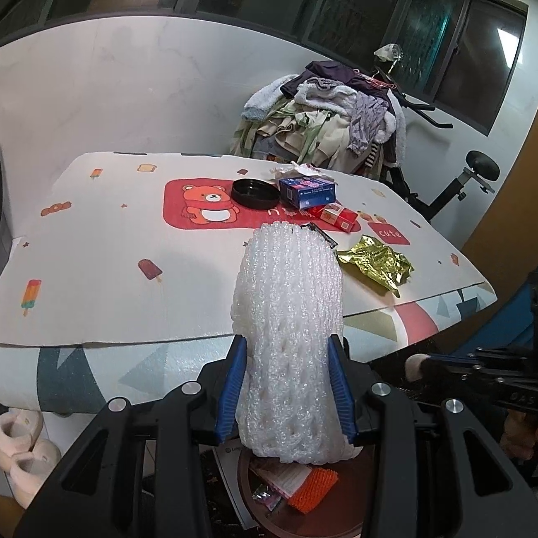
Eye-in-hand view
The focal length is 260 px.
Query: If the image were mirrored left to right before planning, on which side, left or right, would the gold wrapper appear?
Result: left
Query: Would swinging the camera left bring the gold wrapper closer to the middle of the image?
Result: no
